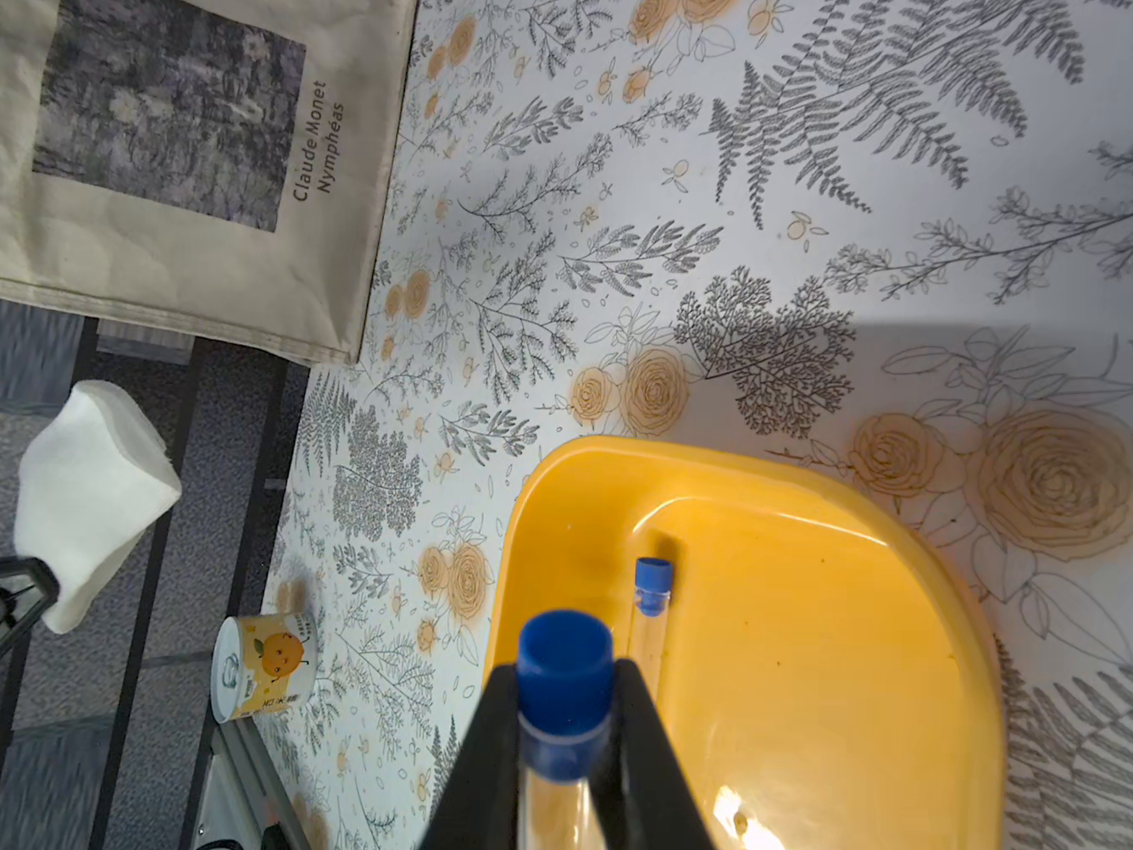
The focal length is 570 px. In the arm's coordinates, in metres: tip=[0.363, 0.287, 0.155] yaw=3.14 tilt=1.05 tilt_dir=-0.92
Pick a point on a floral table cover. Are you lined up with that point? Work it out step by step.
Floral table cover: pixel (879, 159)
Where the gripper would land if lowered vertically: (872, 629)
Offset right in the image ≈ 0.025 m
Offset up in the image ≈ 0.153 m
Image right, in the arm's axes = (cos(yaw), sin(yaw)) = (cos(3.14), sin(3.14)) = (-1.000, 0.002)
Image up, in the arm's axes = (-sin(yaw), cos(yaw)) = (-0.002, -1.000)
Move = offset right · image right + offset up · image up = 0.025 · (-1.000, 0.002) + 0.153 · (-0.002, -1.000) = (-0.025, -0.153) m
Goal = tip + move = (0.363, 0.287) + (-0.025, -0.153) = (0.338, 0.134) m
Length of the move = √((-0.025)² + (-0.153)²) = 0.155 m
Lined up (within 0.02 m)? 0.155 ≥ 0.02, so no
